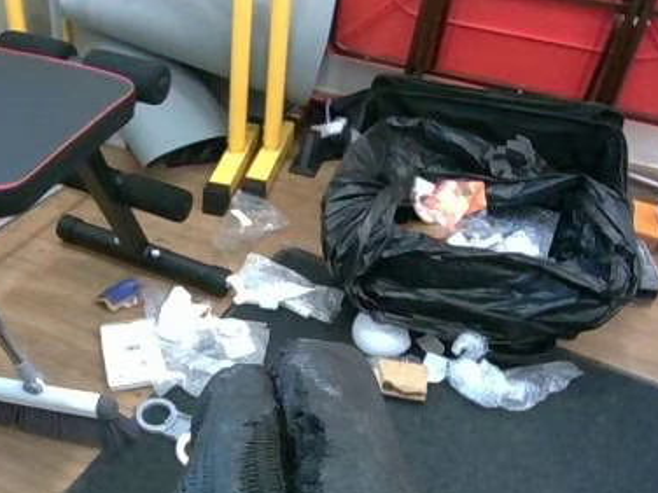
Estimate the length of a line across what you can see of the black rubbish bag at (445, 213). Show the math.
Actual span ≈ 49.2 cm
Opposite edges: (323, 197), (635, 240)
Apparent span = √((635 - 323)² + (240 - 197)²) = 315 px
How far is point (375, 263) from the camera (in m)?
1.152
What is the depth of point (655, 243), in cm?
146.2
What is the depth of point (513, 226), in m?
1.255
